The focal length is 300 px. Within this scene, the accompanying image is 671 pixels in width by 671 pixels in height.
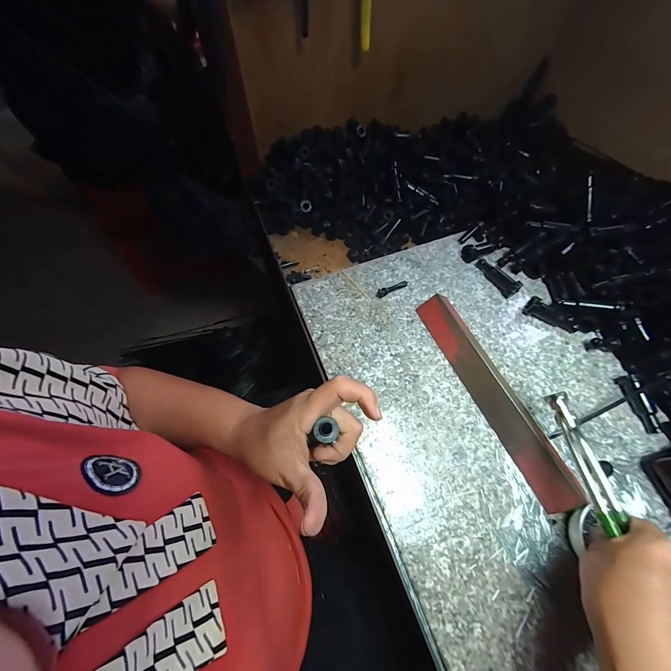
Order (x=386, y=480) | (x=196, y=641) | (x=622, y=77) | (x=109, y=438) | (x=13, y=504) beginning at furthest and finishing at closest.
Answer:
(x=622, y=77) > (x=386, y=480) > (x=109, y=438) > (x=196, y=641) > (x=13, y=504)

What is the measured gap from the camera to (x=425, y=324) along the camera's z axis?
0.394 meters

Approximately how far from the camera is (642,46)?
1.681 feet

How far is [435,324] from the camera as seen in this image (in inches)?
15.21

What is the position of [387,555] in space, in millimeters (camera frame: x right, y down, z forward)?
(99, 420, 563)

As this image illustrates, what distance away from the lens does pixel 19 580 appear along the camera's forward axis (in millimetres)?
133

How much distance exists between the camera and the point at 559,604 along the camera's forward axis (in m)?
0.271

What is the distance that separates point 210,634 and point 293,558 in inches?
7.46

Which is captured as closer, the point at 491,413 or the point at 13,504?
the point at 13,504

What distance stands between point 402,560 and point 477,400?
7.26 inches

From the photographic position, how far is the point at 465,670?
9.85 inches

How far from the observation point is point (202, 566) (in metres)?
0.217

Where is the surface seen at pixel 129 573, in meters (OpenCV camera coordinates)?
(-0.122, 0.141, 0.175)

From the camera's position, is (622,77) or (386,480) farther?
(622,77)

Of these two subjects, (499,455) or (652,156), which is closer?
(499,455)

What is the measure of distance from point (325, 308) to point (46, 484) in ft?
0.990

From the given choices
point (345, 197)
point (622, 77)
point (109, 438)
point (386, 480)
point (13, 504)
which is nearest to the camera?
point (13, 504)

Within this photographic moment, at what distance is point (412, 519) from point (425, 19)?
668 millimetres

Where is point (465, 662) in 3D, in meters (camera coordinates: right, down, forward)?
(0.111, 0.280, 0.253)

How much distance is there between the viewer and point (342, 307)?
0.400m

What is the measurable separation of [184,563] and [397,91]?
2.340ft

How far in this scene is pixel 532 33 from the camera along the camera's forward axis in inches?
19.92

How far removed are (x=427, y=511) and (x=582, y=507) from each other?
0.482 feet
